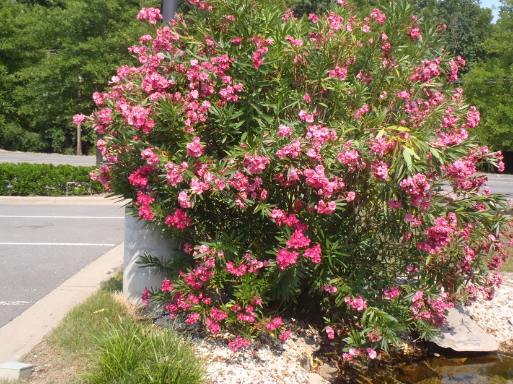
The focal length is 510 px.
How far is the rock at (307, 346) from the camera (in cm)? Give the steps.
Edge pixels: (298, 337), (316, 350)
Real size ≈ 15.5 cm
Size in the image = √((316 - 298)² + (350 - 337)²) = 22 px
Distance from the camera = focal length · real size / size in the image = 510 · 15.5 / 22 = 359.3 cm
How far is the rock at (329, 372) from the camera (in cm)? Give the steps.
Edge pixels: (319, 367), (337, 376)
Real size ≈ 13.5 cm
Size in the image = √((337 - 319)² + (376 - 367)²) = 20 px
Distance from the camera = focal length · real size / size in the image = 510 · 13.5 / 20 = 344.2 cm
